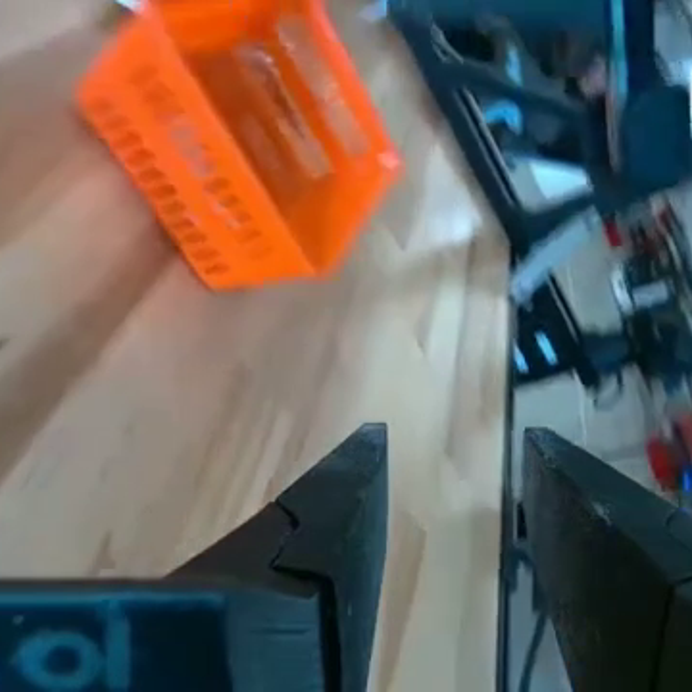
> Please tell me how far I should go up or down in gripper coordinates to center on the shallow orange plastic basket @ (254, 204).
Up by 1.1 inches.
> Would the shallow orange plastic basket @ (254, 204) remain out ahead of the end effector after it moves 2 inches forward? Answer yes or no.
Yes.
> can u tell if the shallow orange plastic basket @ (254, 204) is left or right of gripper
Left.
